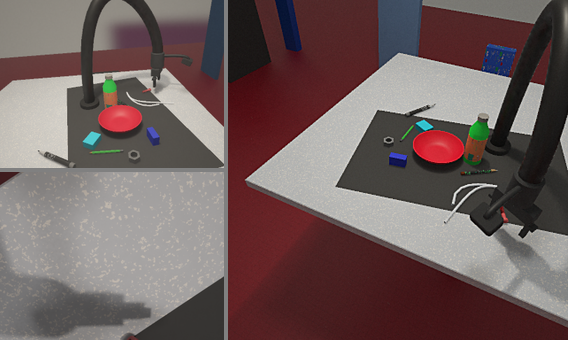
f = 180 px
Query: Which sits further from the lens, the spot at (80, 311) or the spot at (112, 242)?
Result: The spot at (80, 311)
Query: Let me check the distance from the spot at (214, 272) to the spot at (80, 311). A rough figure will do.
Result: 13 cm
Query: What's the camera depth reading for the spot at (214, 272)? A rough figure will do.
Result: 17 cm
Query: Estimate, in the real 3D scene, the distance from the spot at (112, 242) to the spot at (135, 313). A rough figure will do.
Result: 8 cm
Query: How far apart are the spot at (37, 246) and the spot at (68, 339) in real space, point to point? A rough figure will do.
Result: 11 cm
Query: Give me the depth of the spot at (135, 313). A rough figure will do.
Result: 18 cm
